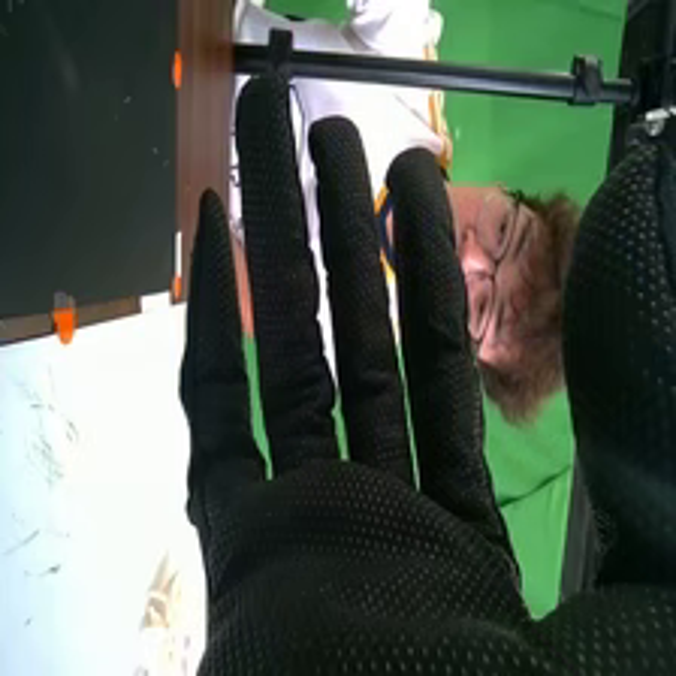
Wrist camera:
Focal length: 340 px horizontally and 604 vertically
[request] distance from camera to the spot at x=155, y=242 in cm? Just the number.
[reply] 29.3
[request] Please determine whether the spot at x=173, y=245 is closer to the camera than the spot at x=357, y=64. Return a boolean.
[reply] True
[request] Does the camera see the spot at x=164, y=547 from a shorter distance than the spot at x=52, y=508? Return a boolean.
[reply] False
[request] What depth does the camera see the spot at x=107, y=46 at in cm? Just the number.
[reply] 22.9
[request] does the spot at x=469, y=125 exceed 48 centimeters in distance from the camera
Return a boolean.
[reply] True
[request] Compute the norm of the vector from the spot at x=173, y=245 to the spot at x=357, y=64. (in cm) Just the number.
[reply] 25.1
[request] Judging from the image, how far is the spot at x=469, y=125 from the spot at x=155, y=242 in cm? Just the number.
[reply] 102.0
